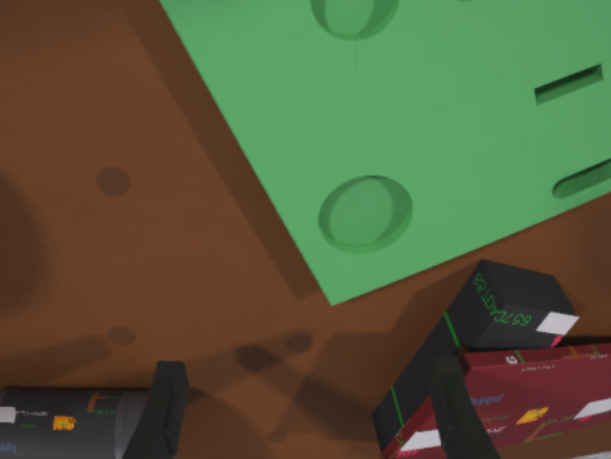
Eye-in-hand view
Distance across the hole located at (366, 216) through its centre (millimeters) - 26 mm
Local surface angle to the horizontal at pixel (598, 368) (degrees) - 10°
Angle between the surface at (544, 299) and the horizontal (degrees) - 90°
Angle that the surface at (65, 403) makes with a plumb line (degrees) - 17°
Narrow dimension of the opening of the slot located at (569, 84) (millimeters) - 5 mm
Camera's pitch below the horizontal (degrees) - 52°
